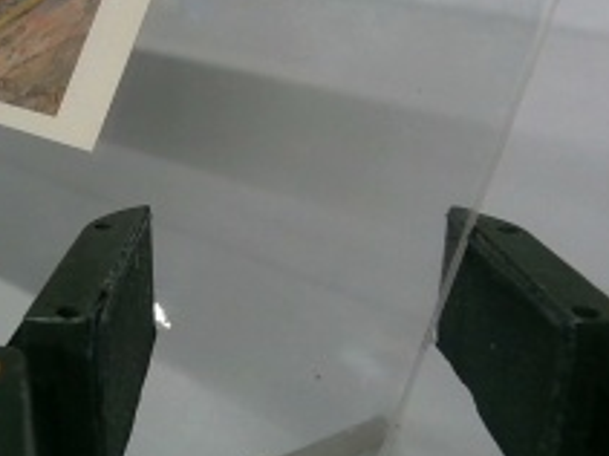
[request] I'd like the distance from the camera to the sheet @ (330,88).
[reply] 23 centimeters
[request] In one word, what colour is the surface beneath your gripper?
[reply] Grey
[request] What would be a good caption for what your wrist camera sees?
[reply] Two dark gripper fingers are held open over a pale grey surface, with the corner of a bordered picture at the upper left.
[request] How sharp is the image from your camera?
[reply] It is somewhat soft and low in resolution, with little fine detail.
